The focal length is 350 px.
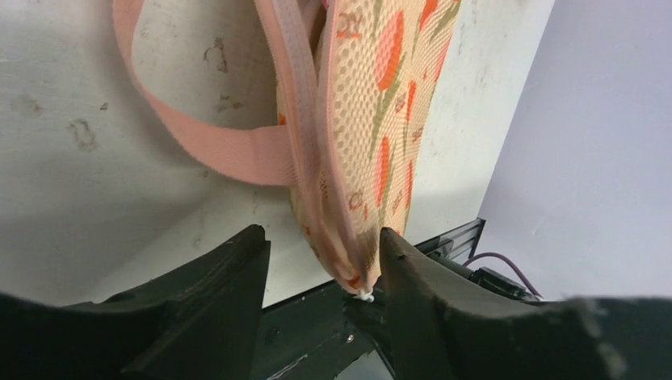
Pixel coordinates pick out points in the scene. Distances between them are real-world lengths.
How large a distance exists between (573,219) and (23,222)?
0.756 m

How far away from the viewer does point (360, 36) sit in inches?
4.26

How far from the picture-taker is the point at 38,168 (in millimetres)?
110

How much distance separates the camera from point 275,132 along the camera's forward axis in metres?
0.127

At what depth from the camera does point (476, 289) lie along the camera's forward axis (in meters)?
0.081

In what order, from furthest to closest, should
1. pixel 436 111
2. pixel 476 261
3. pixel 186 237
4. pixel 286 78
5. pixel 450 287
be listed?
pixel 476 261 → pixel 436 111 → pixel 186 237 → pixel 286 78 → pixel 450 287

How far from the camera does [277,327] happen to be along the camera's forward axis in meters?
0.251

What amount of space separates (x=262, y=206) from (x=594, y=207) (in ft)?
2.159

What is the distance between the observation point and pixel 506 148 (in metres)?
0.701

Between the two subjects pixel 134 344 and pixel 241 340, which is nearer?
pixel 134 344

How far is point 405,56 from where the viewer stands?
0.466 feet

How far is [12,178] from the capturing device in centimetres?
10.6

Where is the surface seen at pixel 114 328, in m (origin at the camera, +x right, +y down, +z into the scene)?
(-0.031, 0.020, 0.048)

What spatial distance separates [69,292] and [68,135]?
0.198ft

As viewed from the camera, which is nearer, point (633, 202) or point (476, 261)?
point (633, 202)

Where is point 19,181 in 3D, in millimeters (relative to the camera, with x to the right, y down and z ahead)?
(-99, -3, 107)

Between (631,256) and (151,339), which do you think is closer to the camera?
(151,339)

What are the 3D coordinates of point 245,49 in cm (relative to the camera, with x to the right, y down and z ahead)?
(-4.0, -6.3, 15.6)

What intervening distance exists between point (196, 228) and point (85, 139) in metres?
0.064

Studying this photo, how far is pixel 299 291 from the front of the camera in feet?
0.855

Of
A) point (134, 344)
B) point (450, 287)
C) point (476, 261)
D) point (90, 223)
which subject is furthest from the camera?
point (476, 261)

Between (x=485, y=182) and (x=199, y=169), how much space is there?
1.936 feet

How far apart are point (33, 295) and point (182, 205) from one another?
0.060 metres
